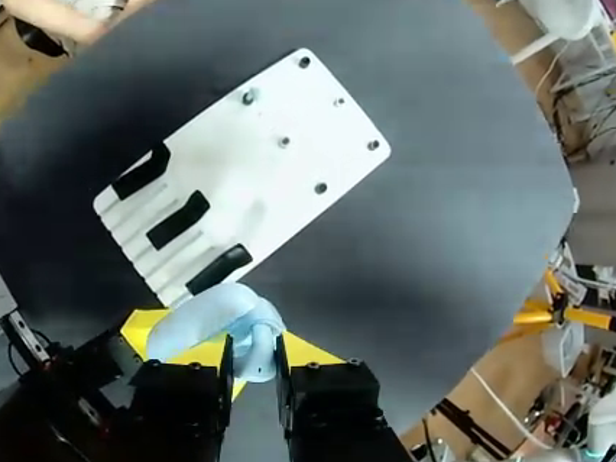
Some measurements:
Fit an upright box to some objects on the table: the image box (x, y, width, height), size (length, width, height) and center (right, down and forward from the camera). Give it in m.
white board: [94, 49, 296, 258]; [0.298, 0.162, 0.034]; [-0.059, -0.059, 0.291] m

